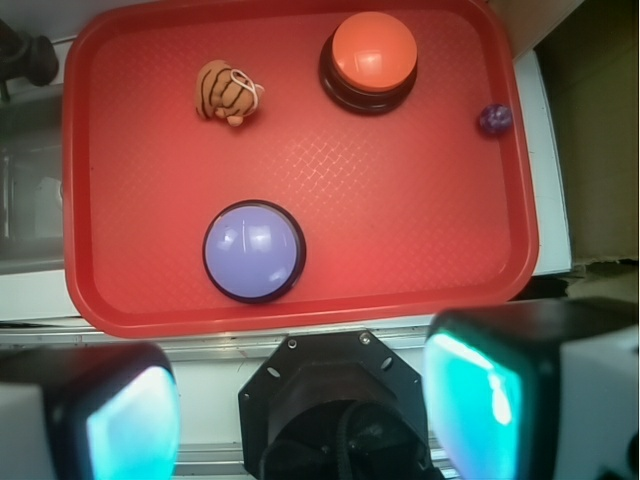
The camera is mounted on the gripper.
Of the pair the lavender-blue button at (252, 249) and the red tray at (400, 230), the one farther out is the red tray.
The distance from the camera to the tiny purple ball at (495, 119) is 28cm.
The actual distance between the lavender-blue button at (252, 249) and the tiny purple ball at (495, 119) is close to 24cm.
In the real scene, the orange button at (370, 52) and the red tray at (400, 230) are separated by 15cm, point to point.
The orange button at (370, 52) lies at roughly 26cm from the camera.
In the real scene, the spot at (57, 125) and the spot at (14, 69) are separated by 6cm, point to point.
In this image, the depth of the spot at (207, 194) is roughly 29cm.
